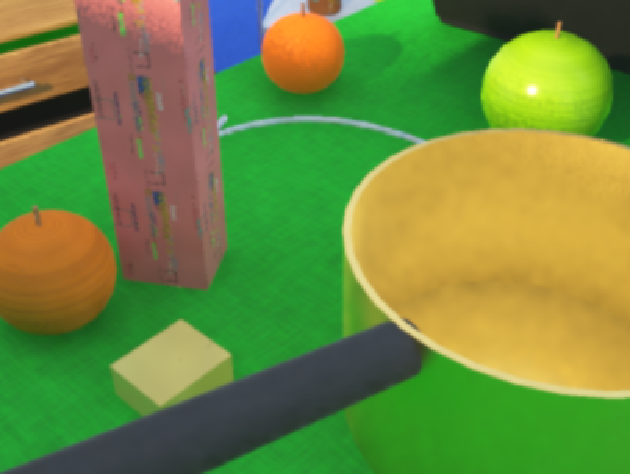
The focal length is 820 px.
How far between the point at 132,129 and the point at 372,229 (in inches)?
4.84

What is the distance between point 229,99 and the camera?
0.616 meters

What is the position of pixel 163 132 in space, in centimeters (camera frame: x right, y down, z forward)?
(-7.1, -4.9, 38.6)

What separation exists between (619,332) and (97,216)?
30.3cm

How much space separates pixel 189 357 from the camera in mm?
378

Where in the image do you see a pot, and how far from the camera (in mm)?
(458,434), 291 mm

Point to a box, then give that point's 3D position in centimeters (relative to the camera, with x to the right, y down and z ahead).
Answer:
(150, 72), at (-7.3, -7.3, 36.8)

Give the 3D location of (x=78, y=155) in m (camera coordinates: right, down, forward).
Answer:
(-0.158, -0.054, 0.552)

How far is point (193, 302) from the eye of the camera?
435mm

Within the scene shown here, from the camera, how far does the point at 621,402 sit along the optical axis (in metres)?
0.260

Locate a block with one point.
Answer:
[171, 369]

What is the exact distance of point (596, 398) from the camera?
0.259m

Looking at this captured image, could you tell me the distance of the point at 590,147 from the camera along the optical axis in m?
0.388

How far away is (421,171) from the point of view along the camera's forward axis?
38.7cm

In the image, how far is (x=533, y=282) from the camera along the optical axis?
1.446 feet

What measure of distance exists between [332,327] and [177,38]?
16.2cm

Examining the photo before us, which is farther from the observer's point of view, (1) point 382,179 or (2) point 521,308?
(2) point 521,308

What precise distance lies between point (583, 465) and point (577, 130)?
0.939ft
